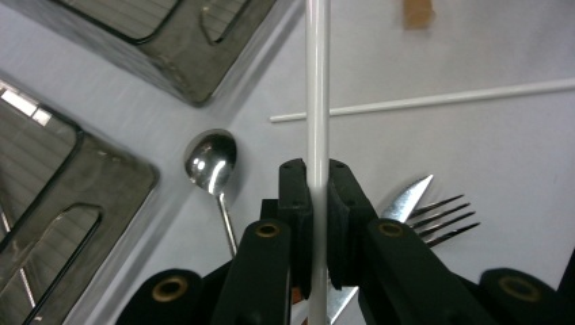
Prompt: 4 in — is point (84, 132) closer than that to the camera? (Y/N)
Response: N

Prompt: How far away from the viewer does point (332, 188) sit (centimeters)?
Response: Roughly 8.7 cm

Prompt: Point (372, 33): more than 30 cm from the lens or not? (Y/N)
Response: N

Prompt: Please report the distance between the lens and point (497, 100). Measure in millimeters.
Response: Roughly 193 mm

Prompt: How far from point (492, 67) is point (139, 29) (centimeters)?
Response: Roughly 26.7 cm

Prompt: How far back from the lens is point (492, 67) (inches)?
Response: Roughly 7.9 in

